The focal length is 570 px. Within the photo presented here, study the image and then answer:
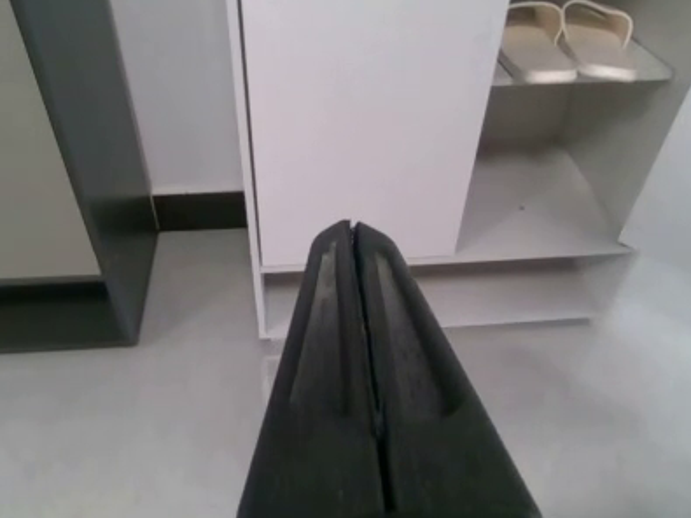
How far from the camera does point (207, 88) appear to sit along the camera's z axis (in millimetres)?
791

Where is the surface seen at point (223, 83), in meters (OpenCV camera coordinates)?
(-0.171, -0.244, 0.789)

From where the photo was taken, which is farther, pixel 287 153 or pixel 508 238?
pixel 508 238

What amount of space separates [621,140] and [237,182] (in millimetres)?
539

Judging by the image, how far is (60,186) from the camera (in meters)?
0.567

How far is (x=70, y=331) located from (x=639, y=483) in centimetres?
71.1

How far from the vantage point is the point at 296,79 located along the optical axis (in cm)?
53.1

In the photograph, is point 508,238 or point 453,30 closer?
point 453,30

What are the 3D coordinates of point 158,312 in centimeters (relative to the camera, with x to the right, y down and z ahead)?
(-26.6, 7.6, 79.4)

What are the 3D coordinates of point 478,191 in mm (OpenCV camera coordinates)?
(180, -92, 800)

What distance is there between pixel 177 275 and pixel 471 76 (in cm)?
51.0

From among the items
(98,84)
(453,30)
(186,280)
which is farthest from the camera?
(186,280)

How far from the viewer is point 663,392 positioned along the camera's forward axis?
74.8cm

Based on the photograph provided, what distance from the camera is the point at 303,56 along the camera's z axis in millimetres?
516

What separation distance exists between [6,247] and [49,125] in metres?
0.172

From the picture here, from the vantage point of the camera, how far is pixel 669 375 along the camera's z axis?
2.518 ft

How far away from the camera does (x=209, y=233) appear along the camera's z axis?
35.93 inches

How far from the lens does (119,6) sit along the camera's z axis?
706mm

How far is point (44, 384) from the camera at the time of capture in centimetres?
69.7

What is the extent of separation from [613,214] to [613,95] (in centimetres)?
15.2

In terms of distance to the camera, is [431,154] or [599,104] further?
[599,104]

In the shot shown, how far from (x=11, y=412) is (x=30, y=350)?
0.087 meters

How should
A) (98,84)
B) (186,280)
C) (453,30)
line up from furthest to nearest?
(186,280) > (98,84) > (453,30)
